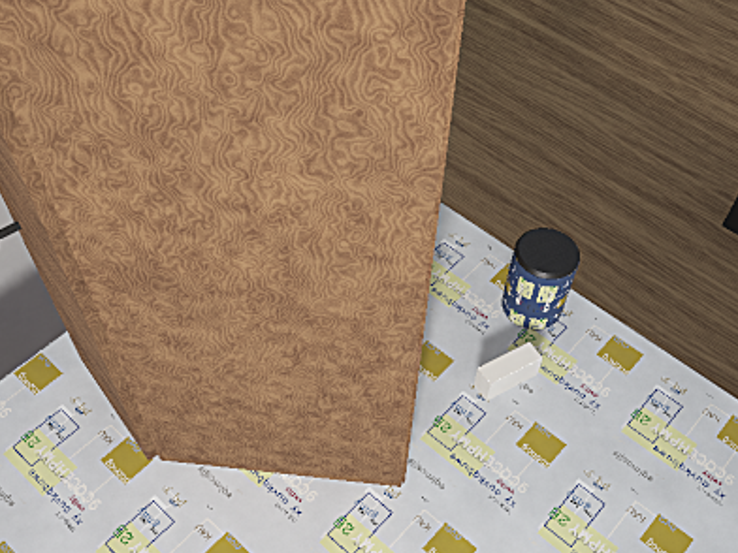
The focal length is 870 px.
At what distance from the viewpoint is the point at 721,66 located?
8.884 ft

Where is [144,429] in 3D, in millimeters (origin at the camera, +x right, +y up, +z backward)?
(-230, -157, -881)

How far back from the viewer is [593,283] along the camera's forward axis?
2190mm

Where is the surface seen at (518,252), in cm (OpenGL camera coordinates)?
(16.8, 2.6, -97.5)

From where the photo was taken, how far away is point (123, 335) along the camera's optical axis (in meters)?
0.734

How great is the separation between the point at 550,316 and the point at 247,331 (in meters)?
0.445

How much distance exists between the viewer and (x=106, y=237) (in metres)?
0.628

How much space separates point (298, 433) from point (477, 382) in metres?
0.241

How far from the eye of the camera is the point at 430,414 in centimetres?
97.2

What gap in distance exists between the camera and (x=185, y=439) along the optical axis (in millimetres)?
883

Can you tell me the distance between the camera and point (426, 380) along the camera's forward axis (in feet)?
3.276

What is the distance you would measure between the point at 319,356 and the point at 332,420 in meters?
0.113

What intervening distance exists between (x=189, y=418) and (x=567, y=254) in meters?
0.450

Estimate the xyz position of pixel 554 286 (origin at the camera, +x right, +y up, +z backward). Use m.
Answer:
(0.208, -0.012, -0.971)

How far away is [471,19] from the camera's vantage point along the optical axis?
282.6 centimetres

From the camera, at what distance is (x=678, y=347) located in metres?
2.077

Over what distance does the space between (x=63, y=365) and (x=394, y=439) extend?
419mm
